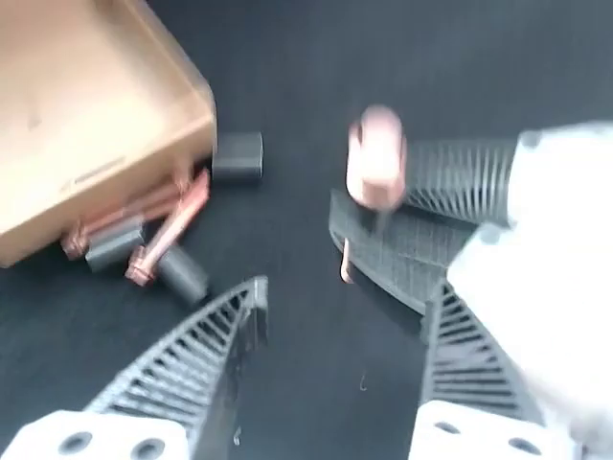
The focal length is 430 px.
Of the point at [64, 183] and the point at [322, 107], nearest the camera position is the point at [64, 183].
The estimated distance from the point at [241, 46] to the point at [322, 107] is 6.7 cm.
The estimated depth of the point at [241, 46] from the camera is 28.7 cm.
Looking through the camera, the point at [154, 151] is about 22.2 cm away.
